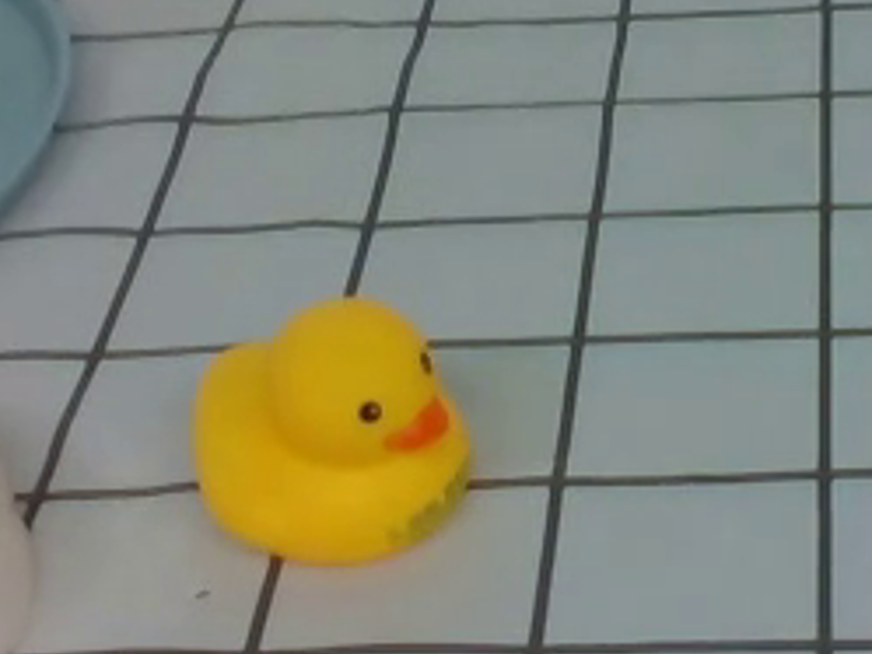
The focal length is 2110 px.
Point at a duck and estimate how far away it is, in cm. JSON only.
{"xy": [327, 428], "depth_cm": 32.8}
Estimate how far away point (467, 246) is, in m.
0.40
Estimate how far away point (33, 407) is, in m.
0.38
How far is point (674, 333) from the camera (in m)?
0.38
